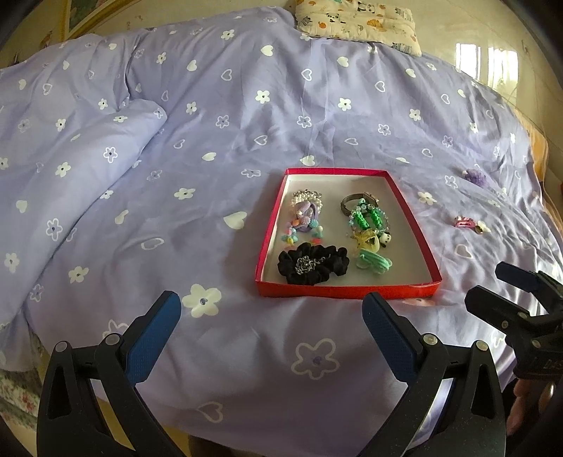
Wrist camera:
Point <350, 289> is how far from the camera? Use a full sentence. Relative to the camera, point <350, 289> sits at a depth of 20.1 centimeters.
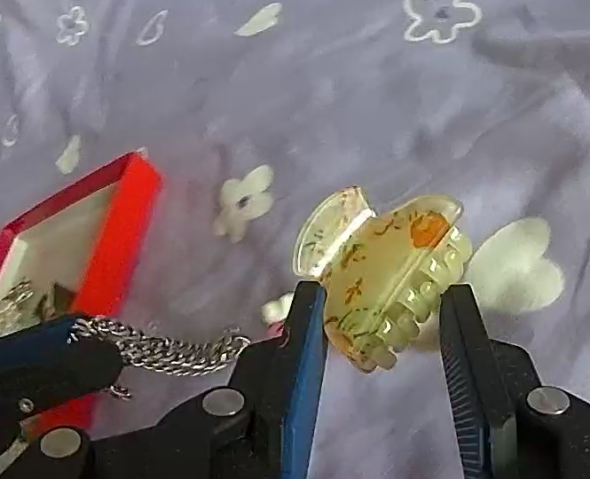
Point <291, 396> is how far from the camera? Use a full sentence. Relative to the camera, point <291, 396> sits at a depth of 8.6 centimeters.
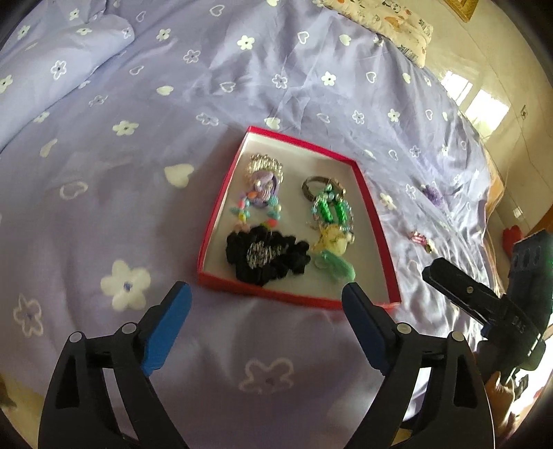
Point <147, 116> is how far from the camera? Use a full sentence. Relative to the camera, point <147, 116> sits at a depth of 28.5 centimeters.
